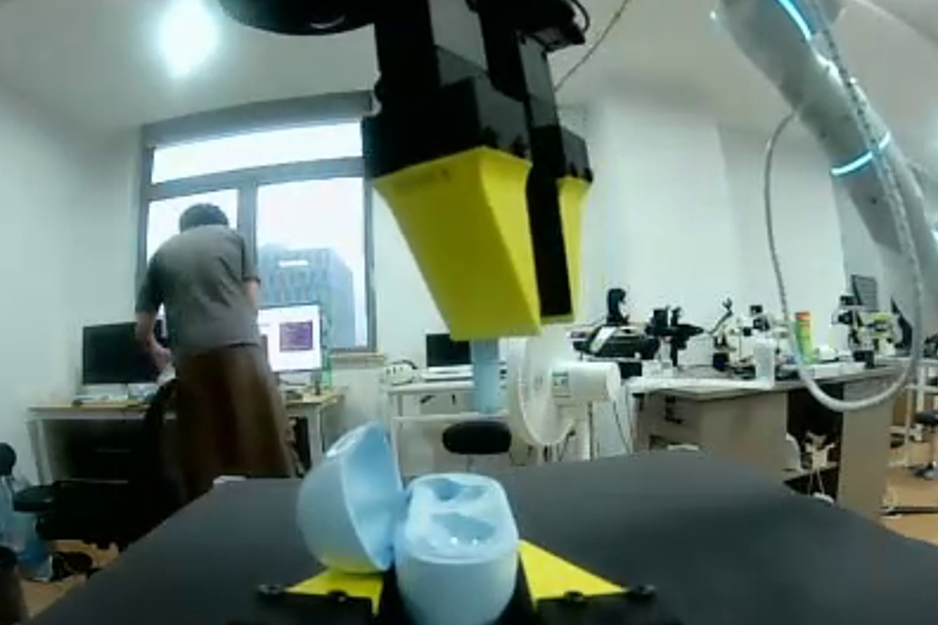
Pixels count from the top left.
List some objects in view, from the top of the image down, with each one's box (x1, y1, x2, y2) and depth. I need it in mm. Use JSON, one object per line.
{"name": "computer monitor", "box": [850, 275, 879, 310], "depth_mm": 2531}
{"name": "computer monitor", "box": [258, 303, 325, 374], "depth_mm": 2365}
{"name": "computer monitor", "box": [81, 322, 159, 386], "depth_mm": 2229}
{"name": "white fan", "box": [507, 327, 621, 447], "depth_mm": 1232}
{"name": "computer monitor", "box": [424, 334, 471, 367], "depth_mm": 2564}
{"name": "white desk", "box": [28, 388, 346, 481], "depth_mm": 1911}
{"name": "black office chair", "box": [441, 419, 512, 471], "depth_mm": 2048}

